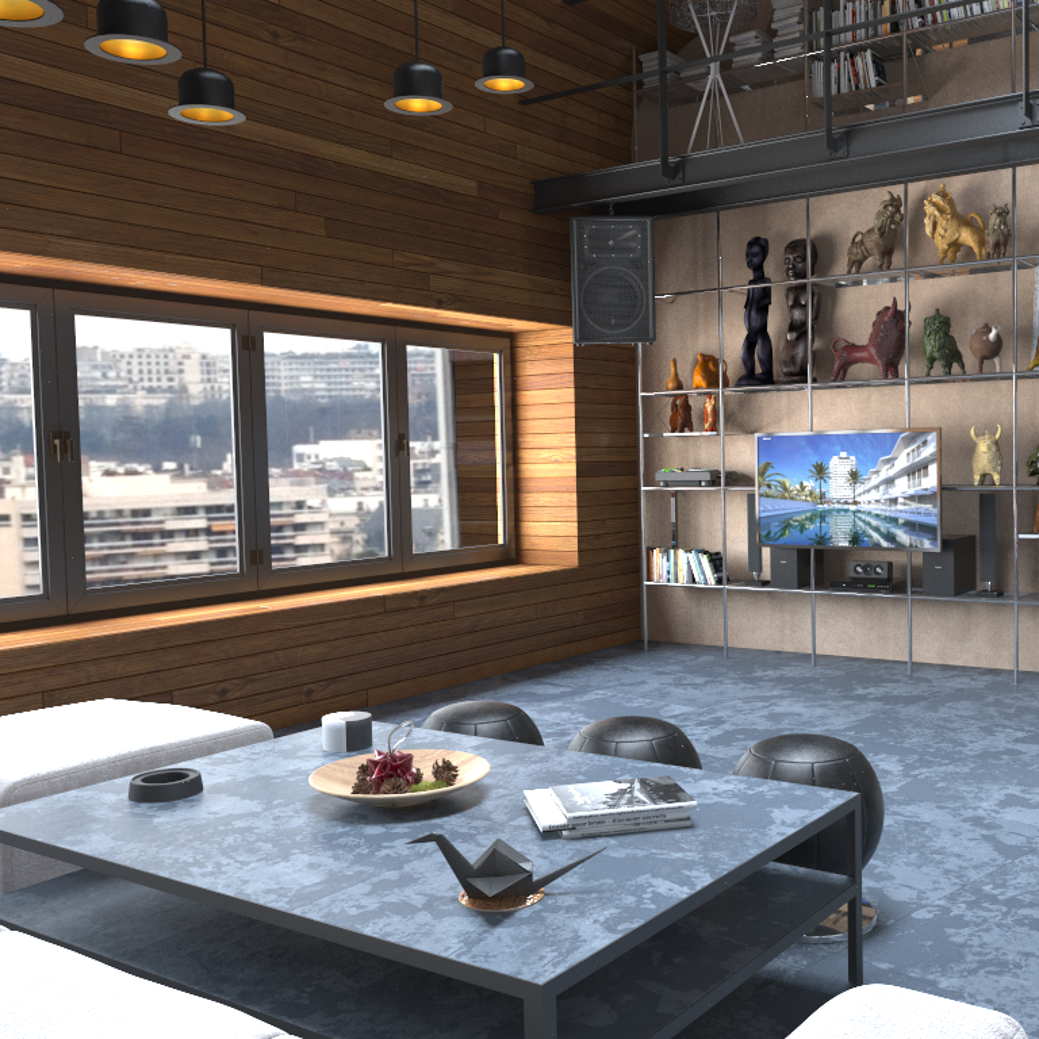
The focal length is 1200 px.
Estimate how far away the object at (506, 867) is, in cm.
206.0
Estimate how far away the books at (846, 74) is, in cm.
650.4
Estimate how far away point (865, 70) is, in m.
6.425
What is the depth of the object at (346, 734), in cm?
316.6
